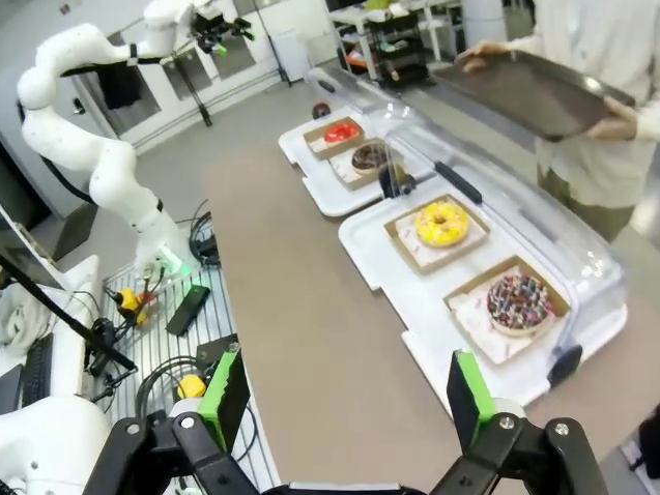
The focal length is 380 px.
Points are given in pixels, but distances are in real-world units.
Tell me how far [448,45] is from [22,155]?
4679 millimetres

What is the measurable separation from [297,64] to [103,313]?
145.46 inches

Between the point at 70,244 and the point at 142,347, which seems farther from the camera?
the point at 70,244

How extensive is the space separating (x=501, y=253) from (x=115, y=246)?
2996 mm

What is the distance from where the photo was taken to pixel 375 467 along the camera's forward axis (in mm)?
418

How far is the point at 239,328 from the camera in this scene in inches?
25.49

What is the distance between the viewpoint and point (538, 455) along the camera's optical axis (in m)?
0.09

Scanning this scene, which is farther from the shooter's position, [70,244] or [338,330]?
[70,244]

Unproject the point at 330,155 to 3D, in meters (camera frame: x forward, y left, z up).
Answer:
(0.933, 0.000, 0.232)

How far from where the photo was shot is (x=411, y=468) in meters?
0.40

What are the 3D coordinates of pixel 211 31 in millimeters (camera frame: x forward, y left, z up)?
(830, 305, 561)

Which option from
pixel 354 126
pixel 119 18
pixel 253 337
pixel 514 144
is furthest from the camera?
pixel 119 18

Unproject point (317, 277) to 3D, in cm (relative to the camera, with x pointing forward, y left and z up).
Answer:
(67.6, 2.2, -5.3)

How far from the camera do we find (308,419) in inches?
19.34

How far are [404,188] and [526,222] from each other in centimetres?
33.9

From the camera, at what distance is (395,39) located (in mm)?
3011

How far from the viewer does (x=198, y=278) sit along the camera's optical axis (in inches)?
39.52

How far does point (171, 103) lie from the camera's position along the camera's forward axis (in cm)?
385.0

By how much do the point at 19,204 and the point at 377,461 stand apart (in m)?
5.16

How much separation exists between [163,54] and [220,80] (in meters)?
3.38

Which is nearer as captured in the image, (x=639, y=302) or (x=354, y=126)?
(x=639, y=302)

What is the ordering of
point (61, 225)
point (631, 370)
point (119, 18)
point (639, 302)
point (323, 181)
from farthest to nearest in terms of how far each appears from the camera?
point (61, 225) > point (119, 18) > point (323, 181) > point (639, 302) > point (631, 370)

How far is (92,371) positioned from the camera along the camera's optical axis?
2.847ft
